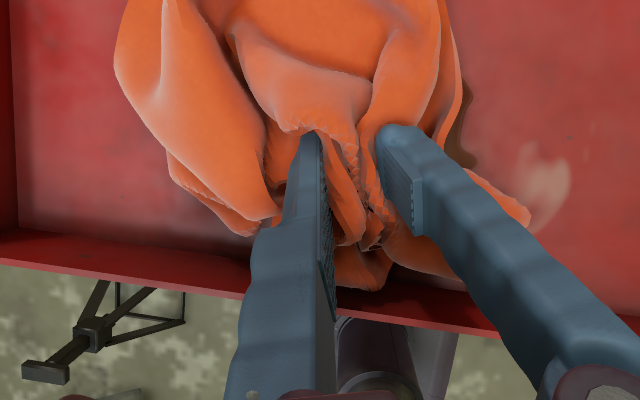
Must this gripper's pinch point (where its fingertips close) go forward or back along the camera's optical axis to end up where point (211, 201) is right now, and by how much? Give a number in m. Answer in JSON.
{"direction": "forward", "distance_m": 0.021}

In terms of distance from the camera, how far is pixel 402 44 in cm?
18.9

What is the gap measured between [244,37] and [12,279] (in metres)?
1.39

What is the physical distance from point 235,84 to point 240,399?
0.465 ft

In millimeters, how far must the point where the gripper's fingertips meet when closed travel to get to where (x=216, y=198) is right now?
64

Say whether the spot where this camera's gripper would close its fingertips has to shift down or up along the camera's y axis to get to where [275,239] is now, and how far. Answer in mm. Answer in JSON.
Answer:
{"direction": "down", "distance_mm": 35}

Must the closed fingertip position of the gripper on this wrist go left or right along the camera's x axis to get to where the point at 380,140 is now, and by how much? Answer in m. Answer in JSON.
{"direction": "right", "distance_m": 0.025}

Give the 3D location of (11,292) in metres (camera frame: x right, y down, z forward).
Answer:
(-0.968, 0.290, 1.189)

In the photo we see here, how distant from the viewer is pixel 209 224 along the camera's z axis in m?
0.24

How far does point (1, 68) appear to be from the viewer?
0.22m

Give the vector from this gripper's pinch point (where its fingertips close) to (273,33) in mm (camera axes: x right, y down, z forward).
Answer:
(-29, -71, 8)

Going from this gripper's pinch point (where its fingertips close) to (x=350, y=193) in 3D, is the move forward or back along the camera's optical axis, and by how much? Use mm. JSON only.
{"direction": "back", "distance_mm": 29}

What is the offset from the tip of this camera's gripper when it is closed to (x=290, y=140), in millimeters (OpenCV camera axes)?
(-20, -11, 6)

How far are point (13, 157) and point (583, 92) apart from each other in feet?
1.12

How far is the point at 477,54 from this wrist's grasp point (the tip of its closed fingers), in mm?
103

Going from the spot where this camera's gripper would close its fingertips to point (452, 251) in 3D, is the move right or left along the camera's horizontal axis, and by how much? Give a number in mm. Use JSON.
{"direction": "right", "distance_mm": 46}

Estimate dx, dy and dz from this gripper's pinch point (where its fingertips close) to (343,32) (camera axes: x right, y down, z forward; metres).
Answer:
(0.010, -0.071, 0.006)

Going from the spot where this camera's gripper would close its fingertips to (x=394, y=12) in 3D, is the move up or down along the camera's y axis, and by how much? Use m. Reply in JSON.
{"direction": "up", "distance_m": 0.073}

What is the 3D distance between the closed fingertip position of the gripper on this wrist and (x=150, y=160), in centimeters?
11.4

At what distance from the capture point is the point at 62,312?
1.19 metres
